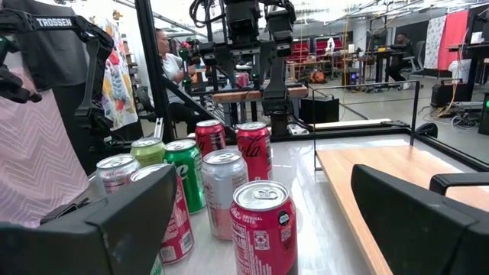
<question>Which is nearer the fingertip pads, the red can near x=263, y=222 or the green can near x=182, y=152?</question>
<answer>red can</answer>
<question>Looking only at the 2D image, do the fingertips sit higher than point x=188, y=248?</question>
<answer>yes</answer>
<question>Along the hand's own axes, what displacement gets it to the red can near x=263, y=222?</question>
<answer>0.007 m to the right / 0.091 m down / 0.082 m forward</answer>
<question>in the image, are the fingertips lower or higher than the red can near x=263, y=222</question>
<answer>higher</answer>
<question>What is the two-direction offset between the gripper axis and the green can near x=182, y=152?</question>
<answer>0.111 m to the left / 0.109 m down</answer>
